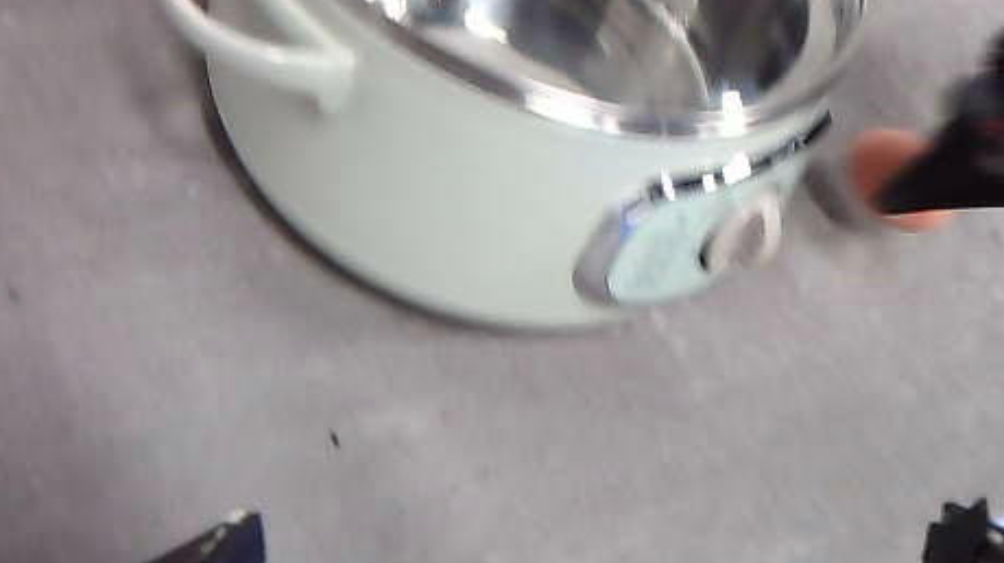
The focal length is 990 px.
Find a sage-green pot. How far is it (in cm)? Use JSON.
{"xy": [409, 188], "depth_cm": 33.1}
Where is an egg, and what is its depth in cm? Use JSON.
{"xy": [889, 171], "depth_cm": 48.9}
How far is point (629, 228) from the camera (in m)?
0.34
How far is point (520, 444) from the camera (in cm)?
39.2
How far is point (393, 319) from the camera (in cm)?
40.2
